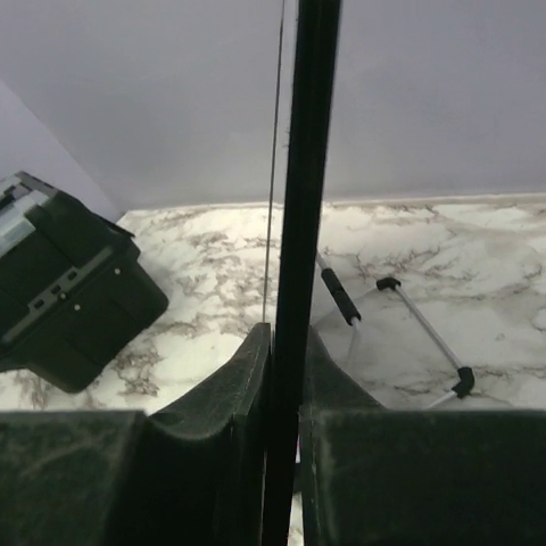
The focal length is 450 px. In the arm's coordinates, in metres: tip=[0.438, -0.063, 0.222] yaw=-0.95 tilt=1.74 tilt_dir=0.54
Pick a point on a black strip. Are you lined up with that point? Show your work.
Black strip: pixel (319, 16)
Where the gripper would land if lowered vertically: below the picture
Gap right in the picture ≈ 0.048 m
Gap up in the picture ≈ -0.023 m (measured in the arm's xy plane; from this camera angle, the point appears above the landing spot)
Picture right, in the arm's axes = (cos(yaw), sin(yaw)) = (cos(-0.95), sin(-0.95)) = (0.582, -0.813)
Picture up, in the arm's axes = (-sin(yaw), cos(yaw)) = (0.813, 0.582)
Move = gap right × picture right + gap up × picture up = 0.048 × (0.582, -0.813) + (-0.023) × (0.813, 0.582) = (0.009, -0.052) m
New position = tip + move = (0.438, -0.063) + (0.009, -0.052) = (0.447, -0.115) m
Length of the move = √(0.009² + (-0.052)²) = 0.053 m
Lined up (within 0.02 m)? 0.053 ≥ 0.02, so no
